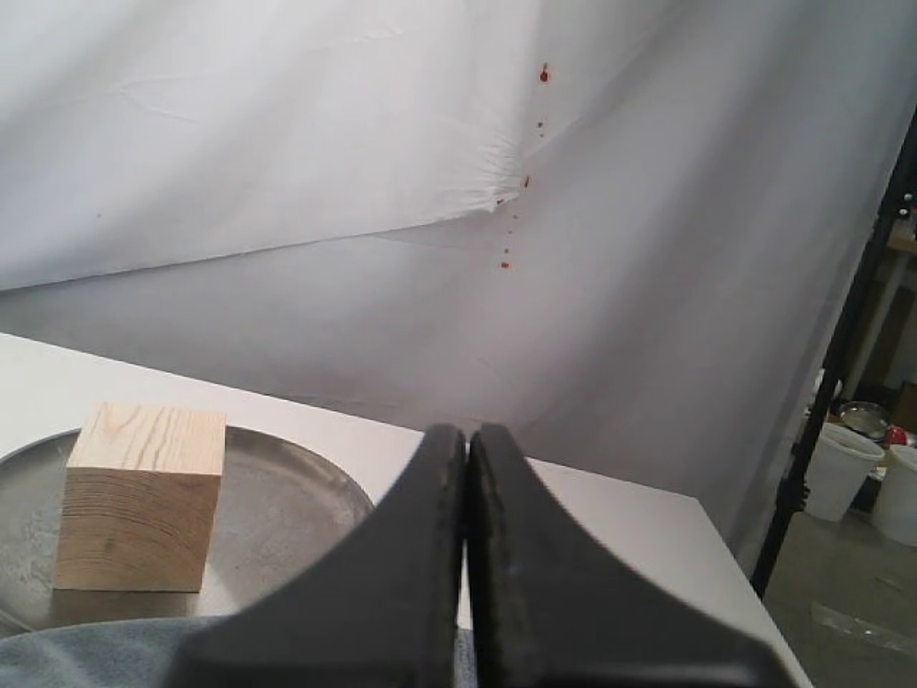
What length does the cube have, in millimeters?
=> approximately 111 mm
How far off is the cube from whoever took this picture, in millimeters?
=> approximately 394 mm
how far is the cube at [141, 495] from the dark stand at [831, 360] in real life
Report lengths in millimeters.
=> approximately 888 mm
